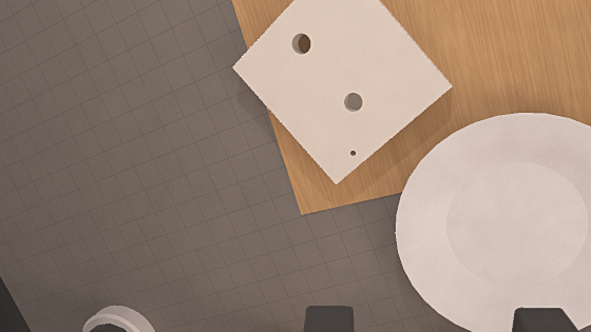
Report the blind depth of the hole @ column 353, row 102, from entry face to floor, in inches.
0.6in.
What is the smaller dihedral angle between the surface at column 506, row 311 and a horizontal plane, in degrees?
27 deg.
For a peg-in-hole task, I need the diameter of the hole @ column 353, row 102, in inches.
0.6in.
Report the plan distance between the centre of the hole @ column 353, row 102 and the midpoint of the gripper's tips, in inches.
3.0in.
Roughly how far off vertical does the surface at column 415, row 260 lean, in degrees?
63 deg.
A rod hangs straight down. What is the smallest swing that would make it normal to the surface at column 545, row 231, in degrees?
0 deg.
